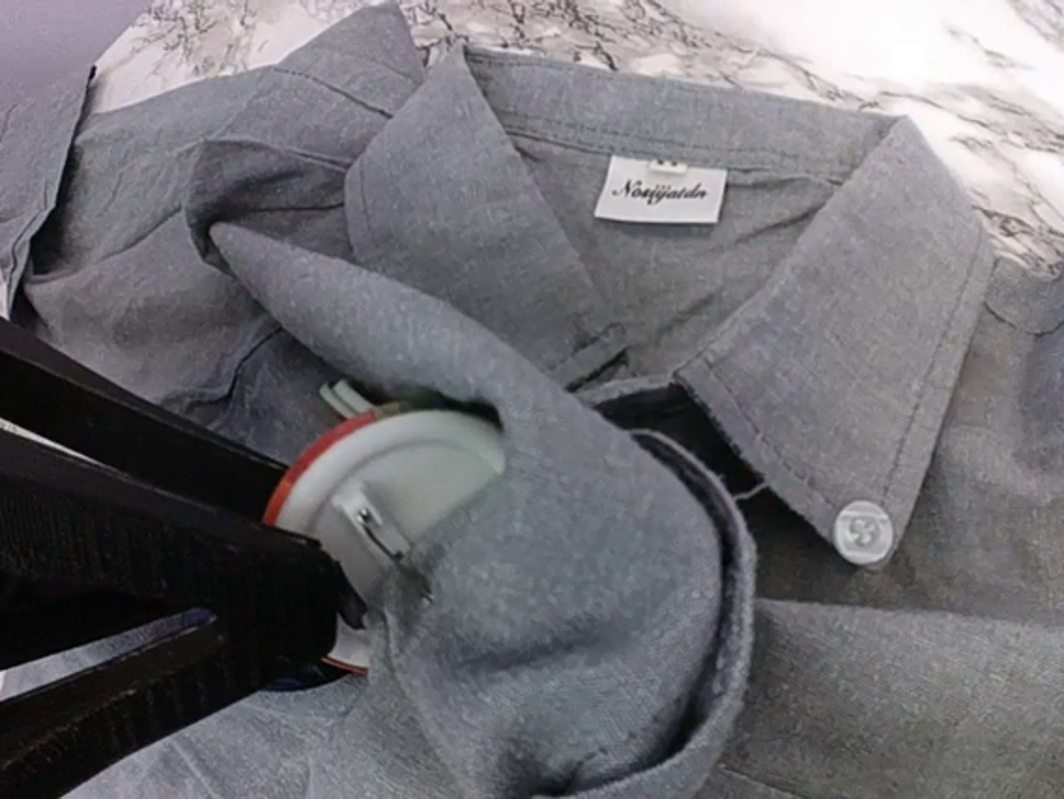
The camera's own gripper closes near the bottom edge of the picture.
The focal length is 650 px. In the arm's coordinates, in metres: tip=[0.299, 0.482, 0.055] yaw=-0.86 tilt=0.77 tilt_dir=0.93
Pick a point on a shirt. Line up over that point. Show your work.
Shirt: pixel (891, 693)
Where the gripper would land: (585, 744)
Gap right in the picture ~ 0.055 m
Gap up in the picture ~ 0.009 m
Picture right, in the arm's axes = (cos(yaw), sin(yaw)) = (cos(-0.86), sin(-0.86)) = (0.652, -0.758)
Picture up, in the arm's axes = (-sin(yaw), cos(yaw)) = (0.758, 0.652)
Move = gap right * picture right + gap up * picture up = 0.055 * (0.652, -0.758) + 0.009 * (0.758, 0.652) = (0.043, -0.036) m
Goal = tip + move = (0.299, 0.482) + (0.043, -0.036) = (0.342, 0.446) m
Length of the move = sqrt(0.043**2 + (-0.036)**2) = 0.056 m
Lined up before moving (within 0.02 m)? 0.056 >= 0.02, so no
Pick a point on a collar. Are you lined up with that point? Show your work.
Collar: pixel (829, 375)
Where the gripper would land: (585, 744)
Gap right in the picture ~ 0.051 m
Gap up in the picture ~ 0.067 m
Picture right, in the arm's axes = (cos(yaw), sin(yaw)) = (cos(-0.86), sin(-0.86)) = (0.652, -0.758)
Picture up, in the arm's axes = (-sin(yaw), cos(yaw)) = (0.758, 0.652)
Move = gap right * picture right + gap up * picture up = 0.051 * (0.652, -0.758) + 0.067 * (0.758, 0.652) = (0.084, 0.005) m
Goal = tip + move = (0.299, 0.482) + (0.084, 0.005) = (0.383, 0.487) m
Length of the move = sqrt(0.084**2 + 0.005**2) = 0.084 m
Lined up (within 0.02 m)? 0.084 >= 0.02, so no
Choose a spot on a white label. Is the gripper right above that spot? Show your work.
White label: pixel (662, 191)
Where the gripper would land: (585, 744)
Gap right in the picture ~ 0.024 m
Gap up in the picture ~ 0.132 m
Picture right, in the arm's axes = (cos(yaw), sin(yaw)) = (cos(-0.86), sin(-0.86)) = (0.652, -0.758)
Picture up, in the arm's axes = (-sin(yaw), cos(yaw)) = (0.758, 0.652)
Move = gap right * picture right + gap up * picture up = 0.024 * (0.652, -0.758) + 0.132 * (0.758, 0.652) = (0.116, 0.068) m
Goal = tip + move = (0.299, 0.482) + (0.116, 0.068) = (0.415, 0.550) m
Length of the move = sqrt(0.116**2 + 0.068**2) = 0.134 m
Lined up (within 0.02 m)? 0.134 >= 0.02, so no
